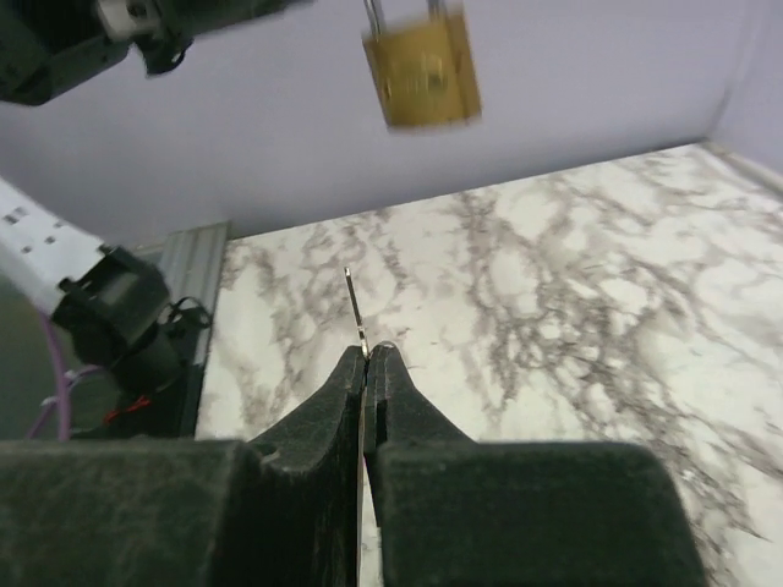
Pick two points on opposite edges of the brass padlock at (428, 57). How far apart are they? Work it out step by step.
Actual size ≈ 2.6 cm
Edges: (371, 69), (469, 50)
Size in the image = √((469 - 371)² + (69 - 50)²) = 100 px
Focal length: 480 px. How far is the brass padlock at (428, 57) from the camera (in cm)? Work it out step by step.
Depth = focal length · actual size / size in the image = 480 · 2.6 / 100 = 12.5 cm
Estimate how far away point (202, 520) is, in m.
0.03
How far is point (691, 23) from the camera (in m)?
0.62
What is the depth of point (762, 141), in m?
0.64
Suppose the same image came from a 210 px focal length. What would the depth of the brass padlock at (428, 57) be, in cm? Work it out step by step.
Depth = focal length · actual size / size in the image = 210 · 2.6 / 100 = 5.5 cm
